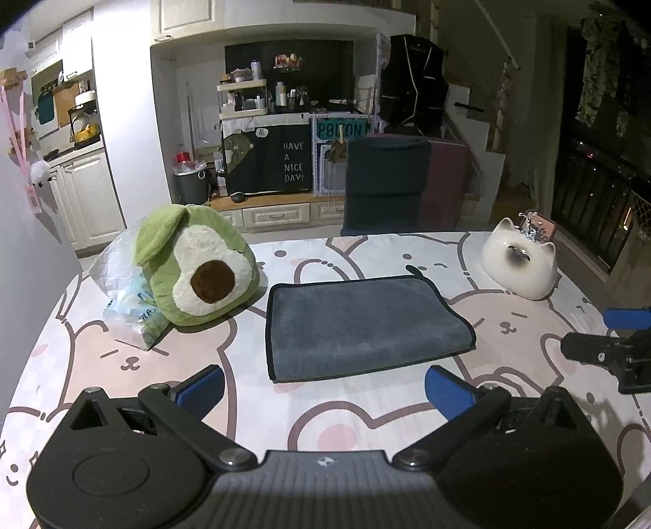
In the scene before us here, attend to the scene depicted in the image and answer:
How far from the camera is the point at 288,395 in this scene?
372 millimetres

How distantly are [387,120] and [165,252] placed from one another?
1.856 meters

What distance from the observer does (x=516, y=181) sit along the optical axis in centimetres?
254.6

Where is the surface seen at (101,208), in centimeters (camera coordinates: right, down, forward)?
(-171.7, -68.3, 180.8)

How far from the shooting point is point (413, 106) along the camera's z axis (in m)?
1.673

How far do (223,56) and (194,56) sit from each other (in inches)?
9.34

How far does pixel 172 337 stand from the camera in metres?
0.438

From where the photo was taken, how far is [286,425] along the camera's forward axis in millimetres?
340

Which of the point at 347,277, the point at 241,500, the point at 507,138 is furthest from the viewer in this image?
the point at 507,138

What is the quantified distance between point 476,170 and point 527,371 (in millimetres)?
2238

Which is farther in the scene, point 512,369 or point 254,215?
point 254,215

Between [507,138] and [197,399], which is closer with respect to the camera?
[197,399]

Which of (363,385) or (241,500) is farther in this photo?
(363,385)

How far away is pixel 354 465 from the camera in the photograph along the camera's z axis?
0.186 ft

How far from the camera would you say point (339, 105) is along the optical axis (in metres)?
1.946

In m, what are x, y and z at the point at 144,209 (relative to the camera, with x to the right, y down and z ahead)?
(-1.322, -0.643, 1.892)

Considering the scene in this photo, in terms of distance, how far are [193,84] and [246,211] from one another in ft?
3.764

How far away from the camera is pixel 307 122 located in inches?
70.36

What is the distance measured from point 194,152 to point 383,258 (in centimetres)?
210.1

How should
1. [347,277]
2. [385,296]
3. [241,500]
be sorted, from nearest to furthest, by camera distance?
[241,500] → [385,296] → [347,277]

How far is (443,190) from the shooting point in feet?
6.268

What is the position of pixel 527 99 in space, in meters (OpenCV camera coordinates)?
(1.946, -1.889, 1.943)

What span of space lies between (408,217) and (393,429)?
3.952 ft
